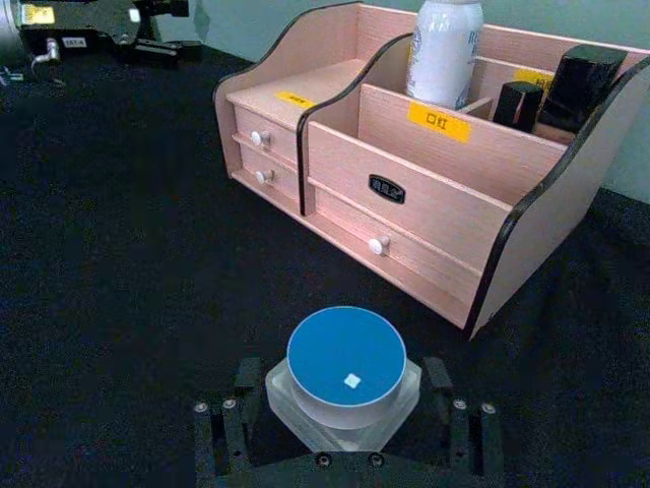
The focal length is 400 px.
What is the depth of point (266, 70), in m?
0.381
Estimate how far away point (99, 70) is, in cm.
69.0
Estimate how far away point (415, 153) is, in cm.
30.3
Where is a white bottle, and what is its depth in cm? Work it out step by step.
Position in the image: (450, 24)
Endpoints: (413, 45), (476, 56)
Apparent size = sqrt((476 - 413)^2 + (56 - 45)^2) = 64 px
Real size: about 4.3 cm
Depth = focal length * real size / apparent size = 400 * 4.3 / 64 = 26.9 cm
